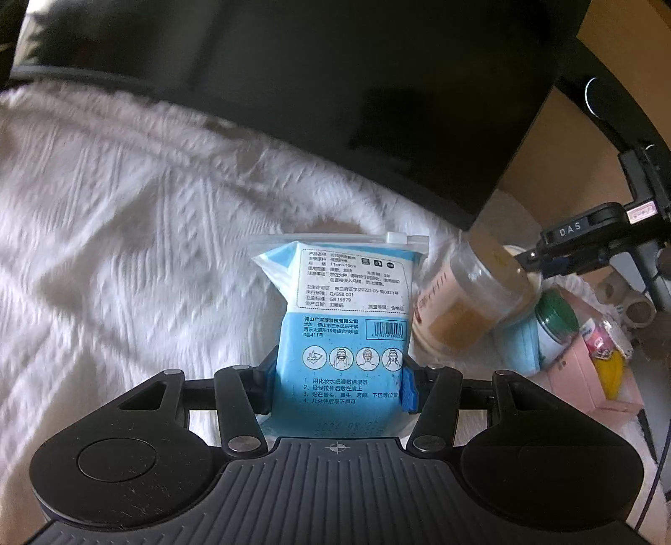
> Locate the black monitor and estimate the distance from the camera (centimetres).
336,84, 24.0 cm
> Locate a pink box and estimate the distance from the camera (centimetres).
581,377, 27.2 cm
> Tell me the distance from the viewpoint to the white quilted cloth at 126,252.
I'd estimate 17.4 cm.
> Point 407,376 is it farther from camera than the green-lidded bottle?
No
